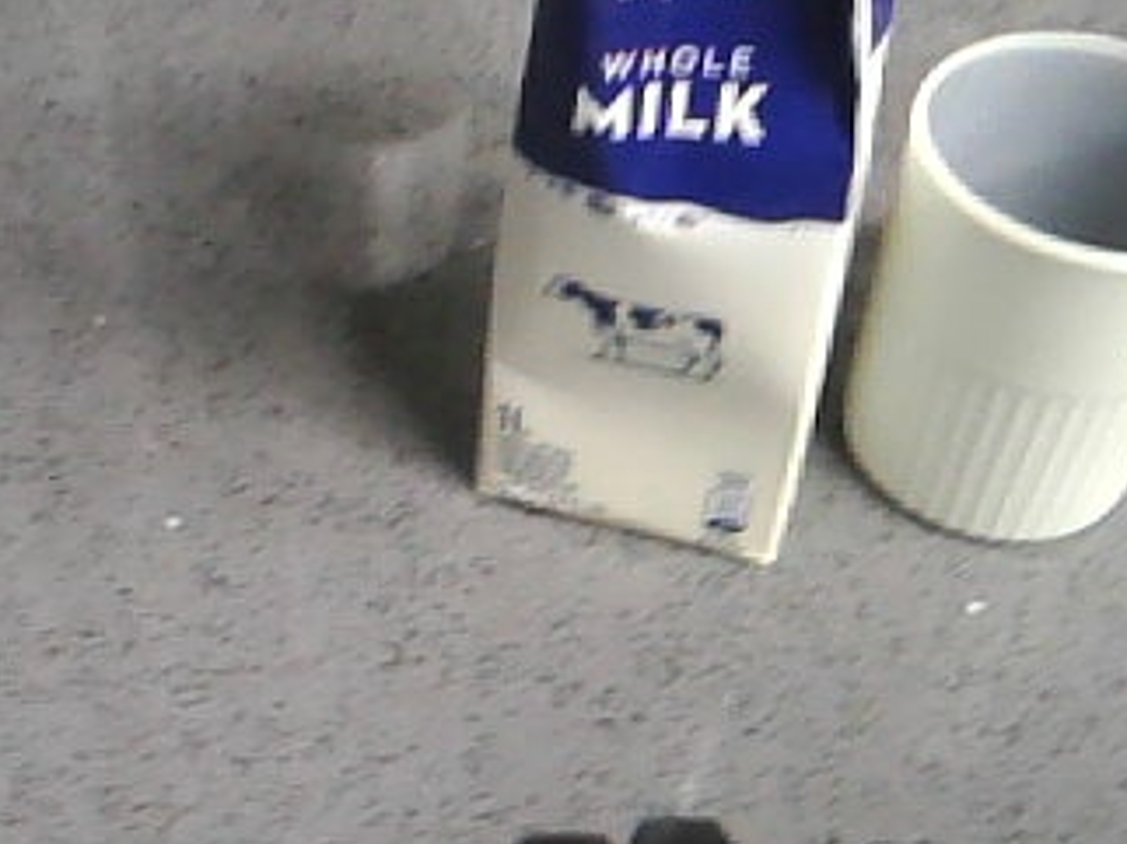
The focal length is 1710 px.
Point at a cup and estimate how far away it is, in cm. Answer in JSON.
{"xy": [1090, 180], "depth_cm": 42.6}
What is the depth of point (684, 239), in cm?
33.8
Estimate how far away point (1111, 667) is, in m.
0.40
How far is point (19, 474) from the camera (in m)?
0.41
